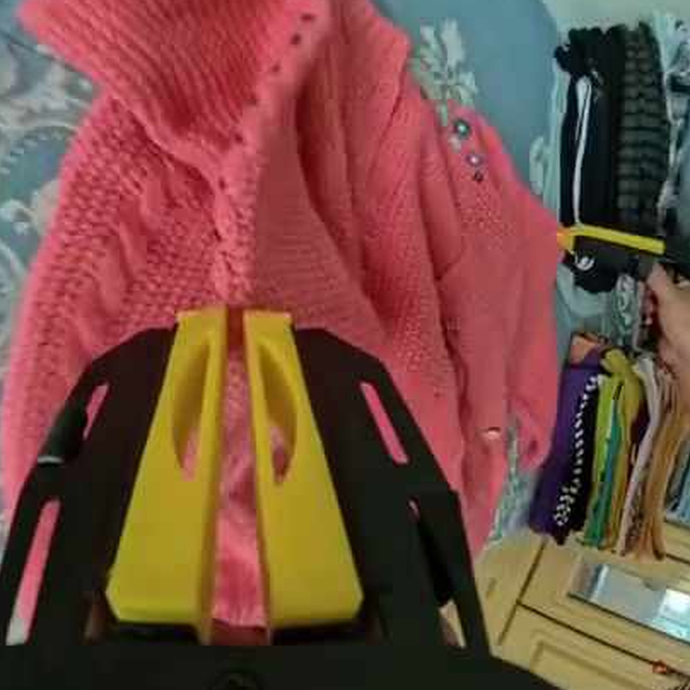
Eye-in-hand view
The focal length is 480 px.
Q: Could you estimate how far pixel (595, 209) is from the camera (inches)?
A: 25.0 inches
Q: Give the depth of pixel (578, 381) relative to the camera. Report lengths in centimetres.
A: 82.4 centimetres
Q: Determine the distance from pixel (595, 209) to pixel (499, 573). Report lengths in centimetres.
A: 143.0 centimetres
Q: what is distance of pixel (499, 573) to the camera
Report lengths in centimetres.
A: 163.3 centimetres
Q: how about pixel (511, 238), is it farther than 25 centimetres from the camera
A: yes
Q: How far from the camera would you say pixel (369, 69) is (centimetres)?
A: 31.2 centimetres
